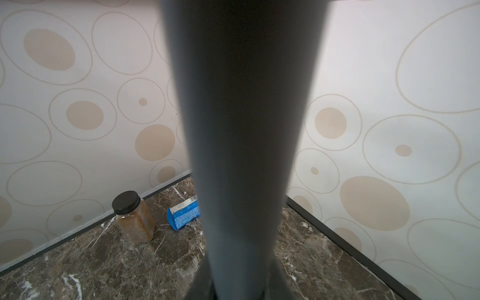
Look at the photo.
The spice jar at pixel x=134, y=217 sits 0.31 m from the camera.
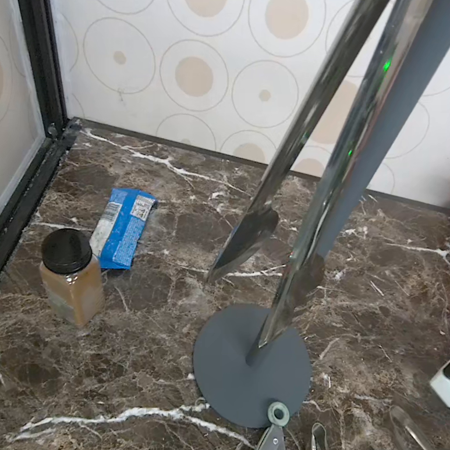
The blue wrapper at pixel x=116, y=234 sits 0.50 m from the camera.
